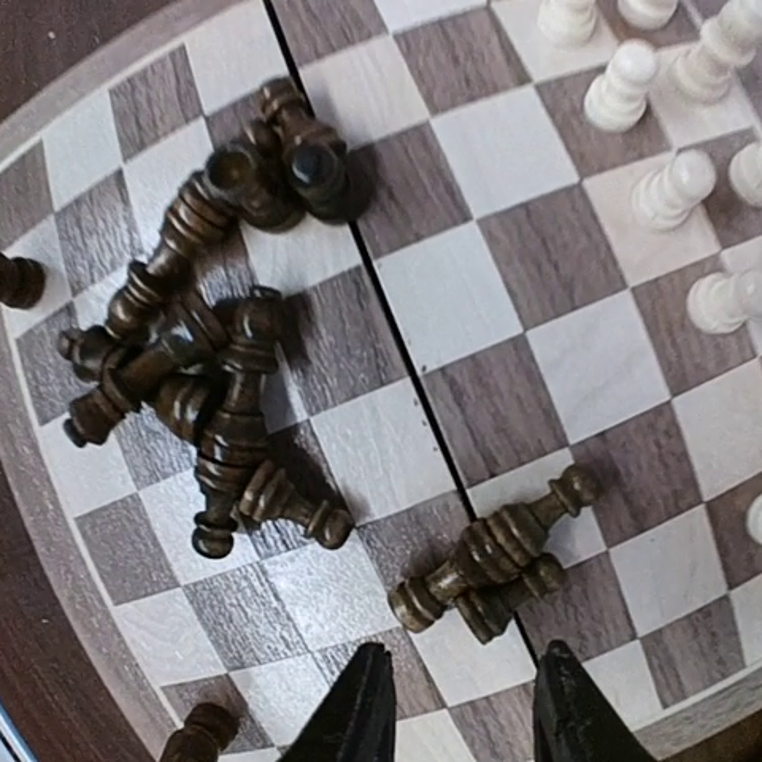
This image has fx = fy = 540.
To aim the TCP right at the square wooden chessboard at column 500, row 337, is that up or down in the image?
Answer: Up.
To aim the TCP right at the dark pawn at column 21, row 277, is that up or down in the image?
Answer: Up.
left or right to line up w/ the dark pawn at column 21, row 277?
Answer: Left.
